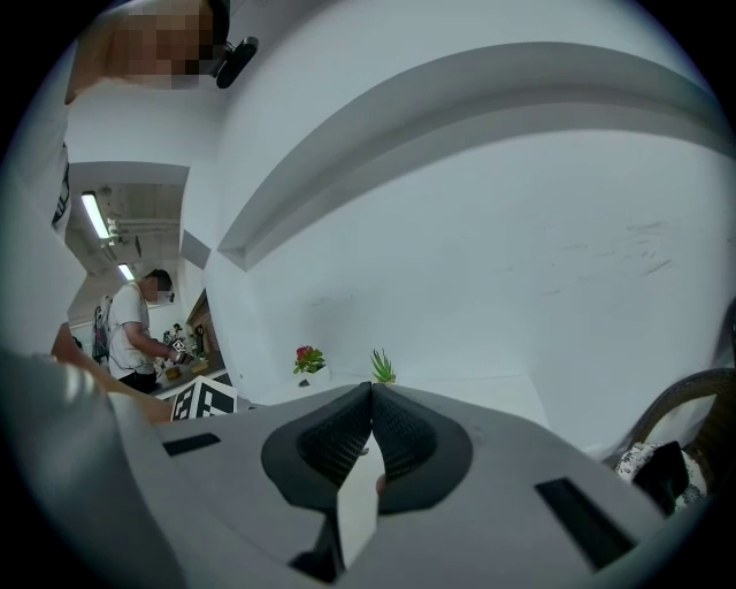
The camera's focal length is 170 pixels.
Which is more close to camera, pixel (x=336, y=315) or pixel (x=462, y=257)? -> pixel (x=462, y=257)
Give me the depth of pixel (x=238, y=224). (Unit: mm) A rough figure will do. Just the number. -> 687
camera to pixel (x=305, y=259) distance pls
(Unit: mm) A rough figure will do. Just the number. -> 652
